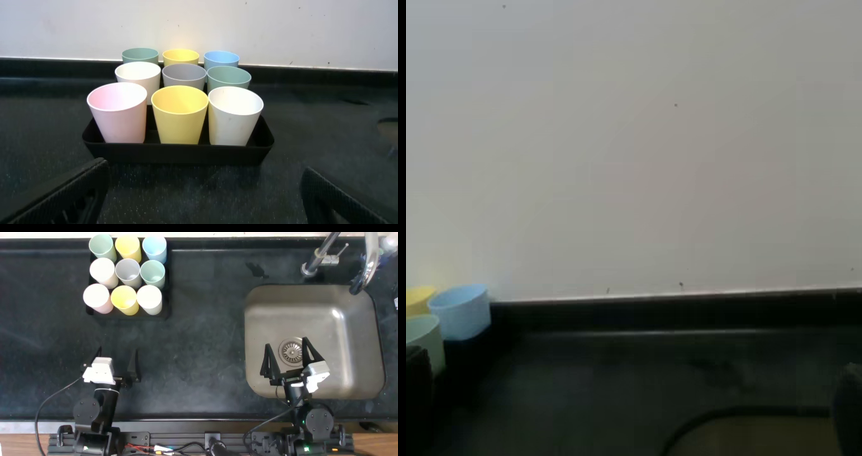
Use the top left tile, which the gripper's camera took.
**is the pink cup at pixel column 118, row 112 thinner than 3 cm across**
nope

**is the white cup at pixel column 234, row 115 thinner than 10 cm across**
yep

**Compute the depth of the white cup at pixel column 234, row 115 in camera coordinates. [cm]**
24 cm

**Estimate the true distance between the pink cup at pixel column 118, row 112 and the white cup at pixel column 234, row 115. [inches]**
6 in

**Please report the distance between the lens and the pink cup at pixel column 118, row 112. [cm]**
24 cm

